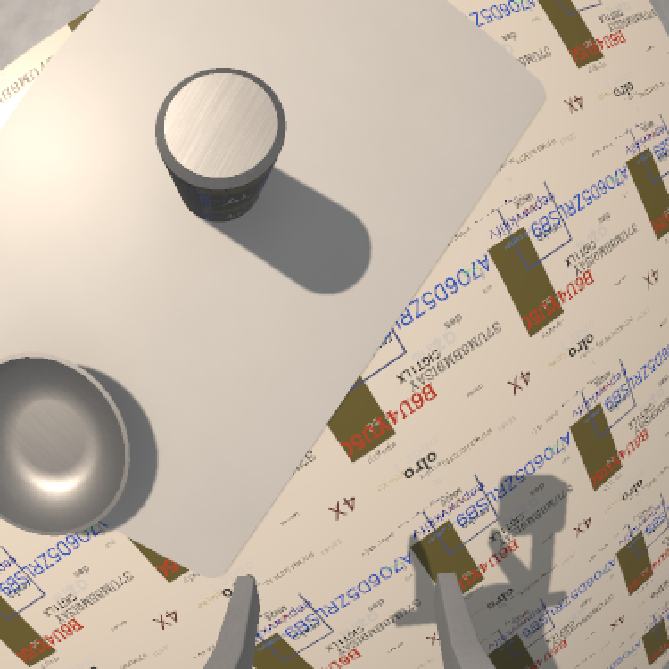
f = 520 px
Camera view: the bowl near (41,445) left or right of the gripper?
It's left for the bowl near (41,445).
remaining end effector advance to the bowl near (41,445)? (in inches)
Close to 6.8 in.
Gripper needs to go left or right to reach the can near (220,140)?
My answer: left.
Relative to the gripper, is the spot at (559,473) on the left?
no
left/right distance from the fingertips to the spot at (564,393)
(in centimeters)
Something like 18.5 cm to the right.
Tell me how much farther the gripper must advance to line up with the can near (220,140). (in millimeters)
Looks like 116 mm.
